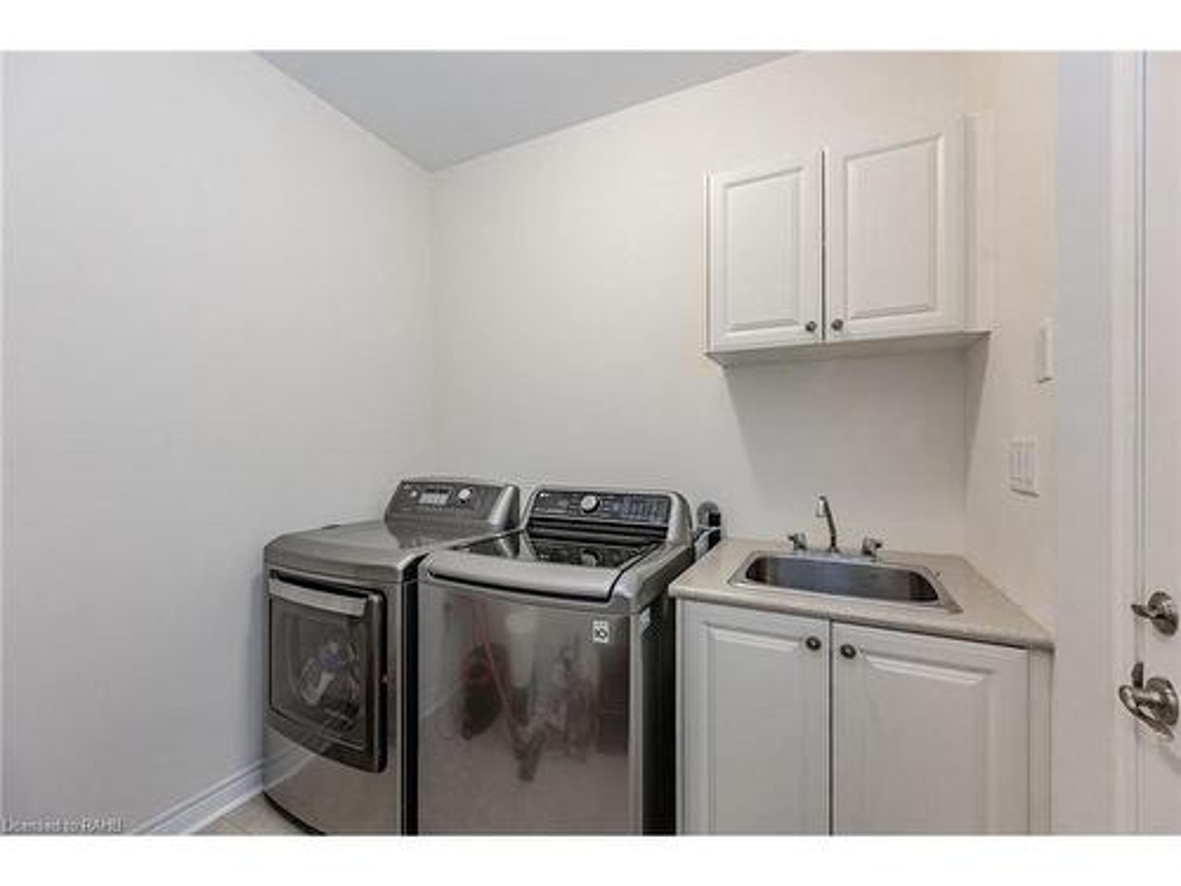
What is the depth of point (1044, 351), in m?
1.045
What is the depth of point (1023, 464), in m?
1.146
